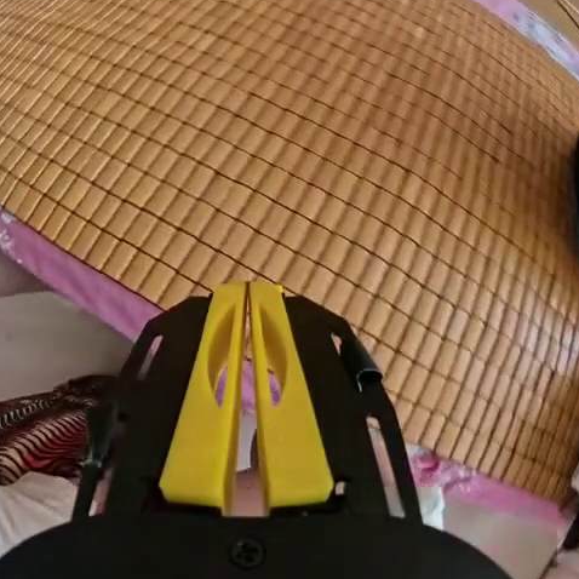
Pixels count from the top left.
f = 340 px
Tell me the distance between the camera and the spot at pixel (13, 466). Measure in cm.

26.5 centimetres

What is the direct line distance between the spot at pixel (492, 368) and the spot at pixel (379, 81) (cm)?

39.4 centimetres

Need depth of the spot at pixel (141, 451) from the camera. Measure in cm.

6.2 centimetres

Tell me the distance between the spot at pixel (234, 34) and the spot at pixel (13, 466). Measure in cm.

61.6 centimetres

